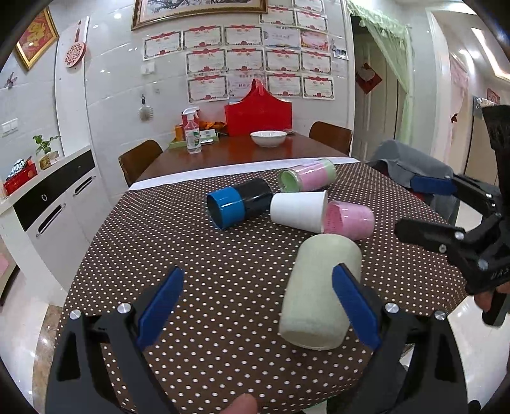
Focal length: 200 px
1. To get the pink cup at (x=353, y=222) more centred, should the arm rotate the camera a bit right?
Yes
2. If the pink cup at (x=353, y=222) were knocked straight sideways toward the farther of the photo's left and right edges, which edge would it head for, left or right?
Left
